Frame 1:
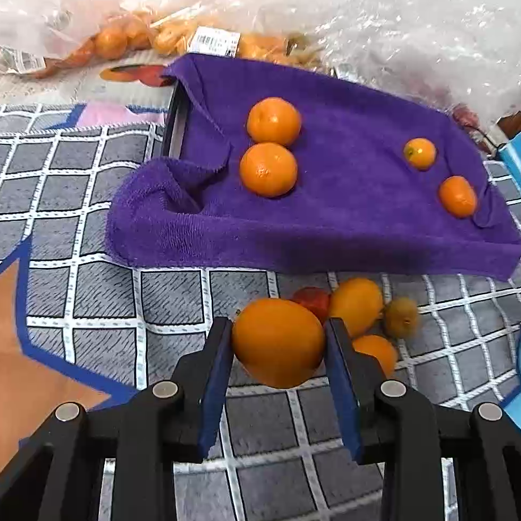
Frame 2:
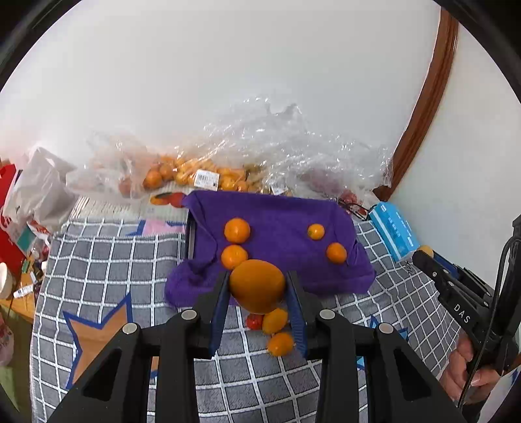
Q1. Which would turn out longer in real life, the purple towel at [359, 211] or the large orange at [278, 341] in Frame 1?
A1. the purple towel

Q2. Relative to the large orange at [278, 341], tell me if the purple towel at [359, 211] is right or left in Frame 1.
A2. right

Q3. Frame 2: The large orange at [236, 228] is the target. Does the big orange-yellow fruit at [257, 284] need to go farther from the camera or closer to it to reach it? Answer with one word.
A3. farther

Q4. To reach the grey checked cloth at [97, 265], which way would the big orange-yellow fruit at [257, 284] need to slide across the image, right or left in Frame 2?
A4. left

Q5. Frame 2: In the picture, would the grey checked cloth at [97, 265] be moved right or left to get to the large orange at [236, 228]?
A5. right

